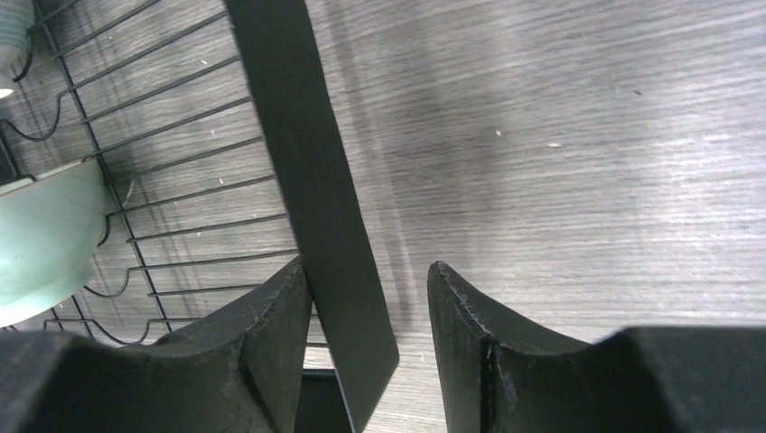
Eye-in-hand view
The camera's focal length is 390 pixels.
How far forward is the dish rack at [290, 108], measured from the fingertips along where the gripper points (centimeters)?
around 3.6 centimetres

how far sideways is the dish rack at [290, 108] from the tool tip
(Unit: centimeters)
left 2.8 centimetres

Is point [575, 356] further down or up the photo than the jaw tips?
down

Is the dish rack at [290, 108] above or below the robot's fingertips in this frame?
above

